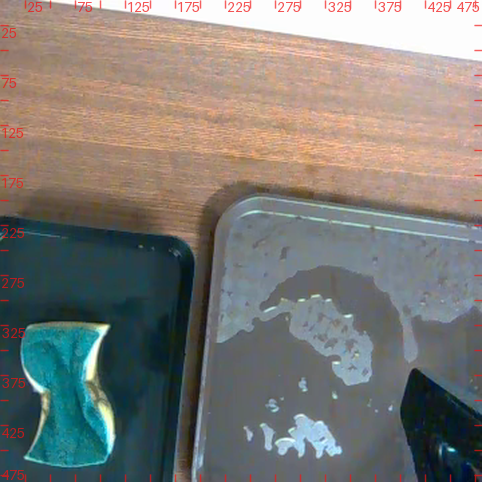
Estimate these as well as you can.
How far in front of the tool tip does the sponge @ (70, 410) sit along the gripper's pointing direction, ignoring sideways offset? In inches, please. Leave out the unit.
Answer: 7.5
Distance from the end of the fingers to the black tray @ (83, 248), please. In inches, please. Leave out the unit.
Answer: 13.0
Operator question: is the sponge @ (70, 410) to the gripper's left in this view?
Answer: Yes
